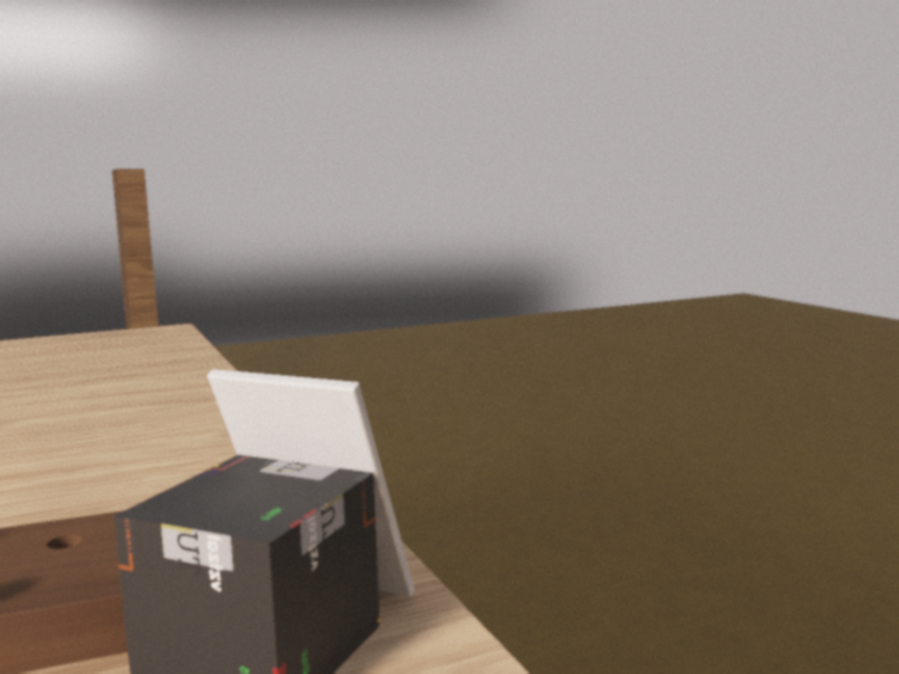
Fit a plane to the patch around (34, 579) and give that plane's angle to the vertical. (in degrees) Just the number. 90
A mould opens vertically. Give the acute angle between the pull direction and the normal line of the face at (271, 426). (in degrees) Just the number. 68
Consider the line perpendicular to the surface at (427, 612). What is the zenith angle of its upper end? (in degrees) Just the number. 0
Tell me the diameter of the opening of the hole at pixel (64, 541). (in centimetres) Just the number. 1.2
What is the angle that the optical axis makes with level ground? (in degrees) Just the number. 11
